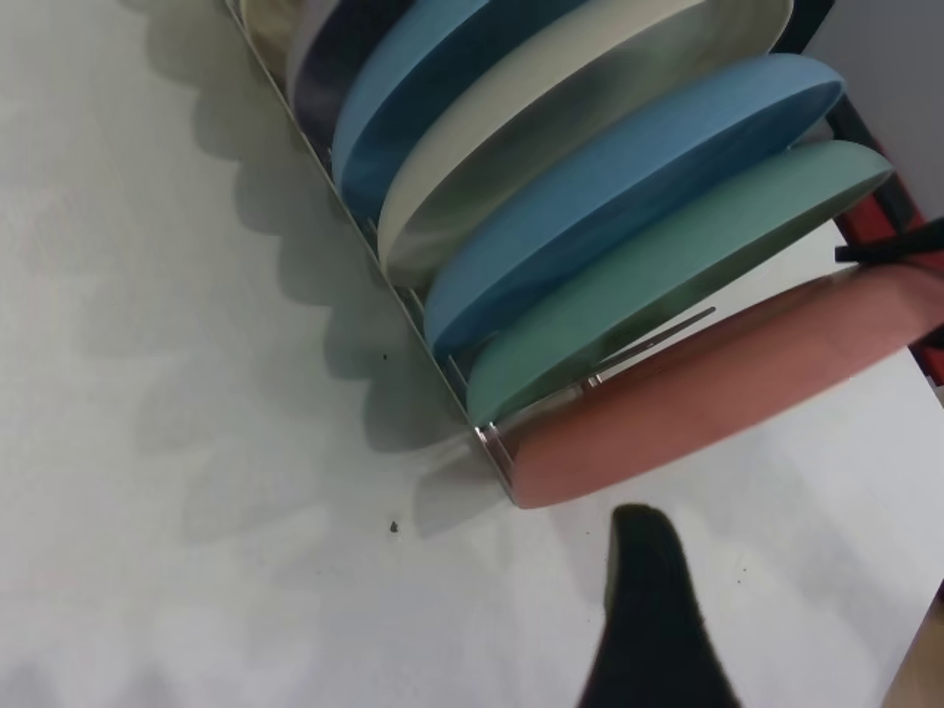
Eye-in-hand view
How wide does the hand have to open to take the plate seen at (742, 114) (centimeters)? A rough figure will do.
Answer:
3 cm.
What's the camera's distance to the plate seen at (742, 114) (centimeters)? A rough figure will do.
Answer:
29 cm.
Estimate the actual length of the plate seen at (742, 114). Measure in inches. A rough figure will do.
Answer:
6 in.
